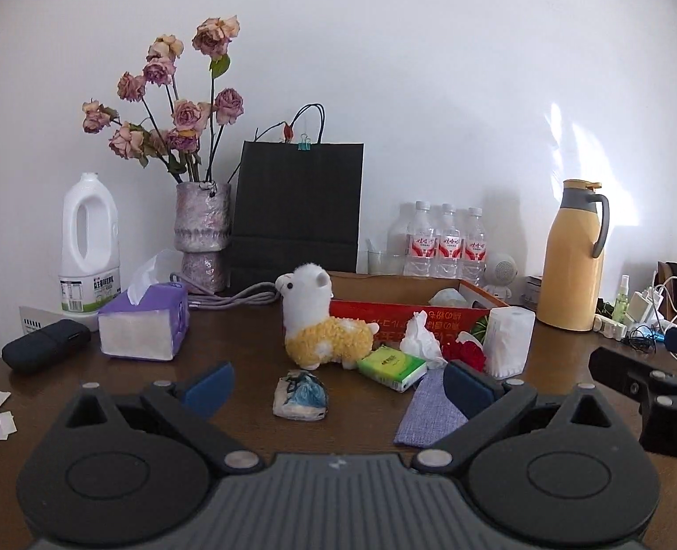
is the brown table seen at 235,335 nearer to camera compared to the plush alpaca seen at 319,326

No.

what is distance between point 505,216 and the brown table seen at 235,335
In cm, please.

66.7 centimetres.

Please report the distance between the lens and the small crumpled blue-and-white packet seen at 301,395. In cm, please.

28.1 centimetres.

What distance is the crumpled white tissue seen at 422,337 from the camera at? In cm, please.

37.8 centimetres.

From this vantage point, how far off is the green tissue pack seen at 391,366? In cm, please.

34.4 centimetres.

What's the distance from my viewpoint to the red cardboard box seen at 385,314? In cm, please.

39.4 centimetres.

